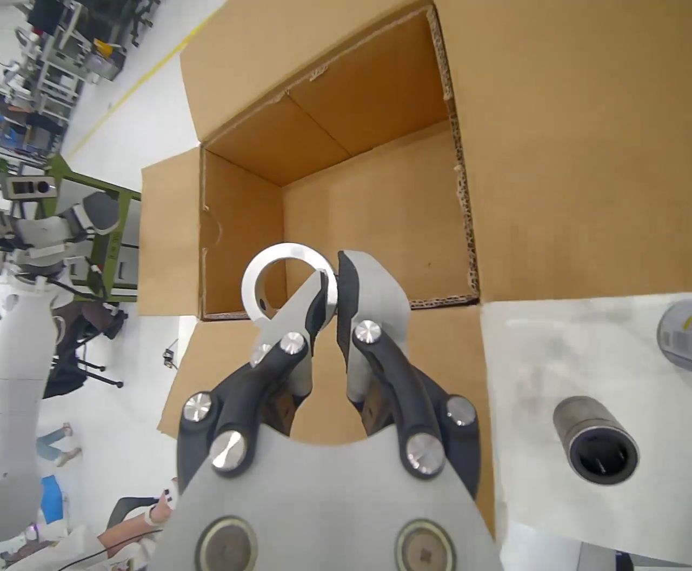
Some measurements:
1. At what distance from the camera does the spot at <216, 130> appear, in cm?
31.6 cm.
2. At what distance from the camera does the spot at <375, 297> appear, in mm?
101 mm.
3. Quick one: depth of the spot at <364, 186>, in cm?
37.5 cm.
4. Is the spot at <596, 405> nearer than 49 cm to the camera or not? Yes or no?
Yes.
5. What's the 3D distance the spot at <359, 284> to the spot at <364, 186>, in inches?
11.8 in.
